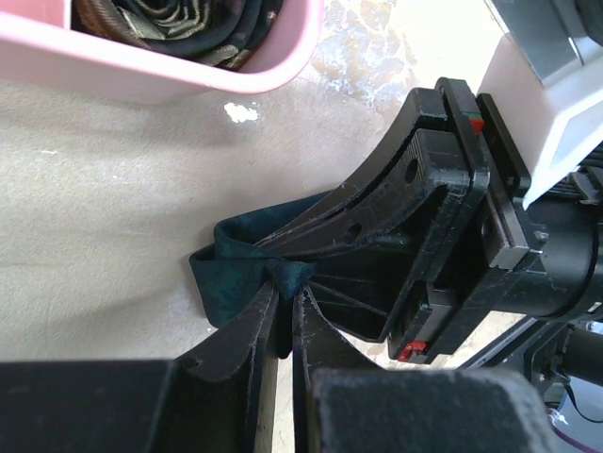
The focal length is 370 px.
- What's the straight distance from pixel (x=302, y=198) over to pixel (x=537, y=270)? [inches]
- 4.8 in
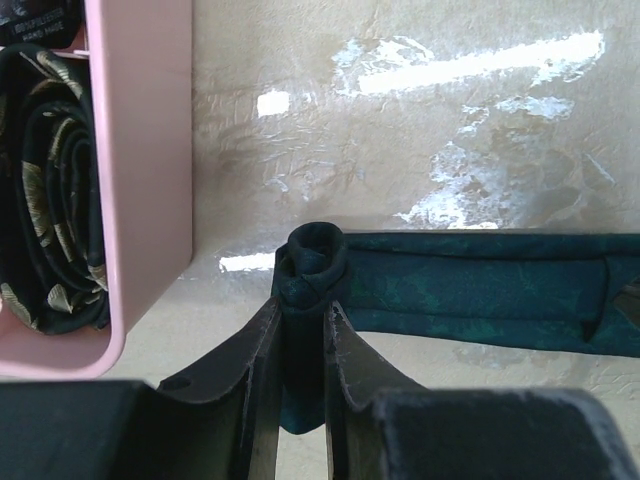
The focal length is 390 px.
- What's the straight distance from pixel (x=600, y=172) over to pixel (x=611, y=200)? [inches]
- 0.6 in
